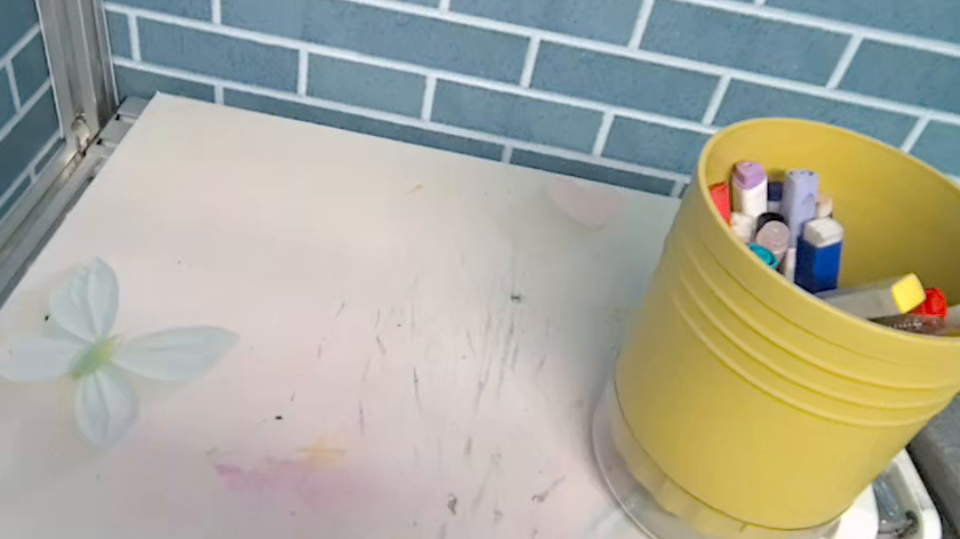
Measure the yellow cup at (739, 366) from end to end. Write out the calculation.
Physical size ≈ 16.7 cm
Edges: (635, 476), (928, 167)
Apparent size = sqrt((928 - 635)^2 + (476 - 167)^2) = 426 px
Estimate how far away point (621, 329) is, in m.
0.44
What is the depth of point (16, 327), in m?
0.40
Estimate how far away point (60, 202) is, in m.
0.47
